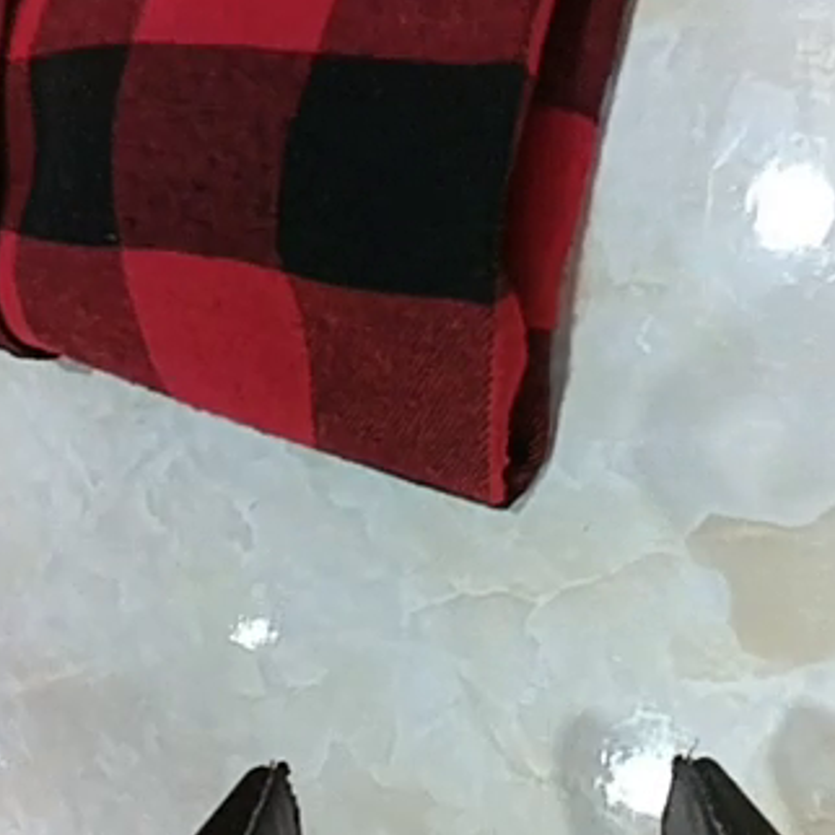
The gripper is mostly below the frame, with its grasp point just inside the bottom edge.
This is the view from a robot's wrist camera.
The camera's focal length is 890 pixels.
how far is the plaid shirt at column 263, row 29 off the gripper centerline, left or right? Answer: 38 mm left
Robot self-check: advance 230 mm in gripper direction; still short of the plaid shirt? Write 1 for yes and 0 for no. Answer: 0
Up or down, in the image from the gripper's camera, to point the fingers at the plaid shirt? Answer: Up
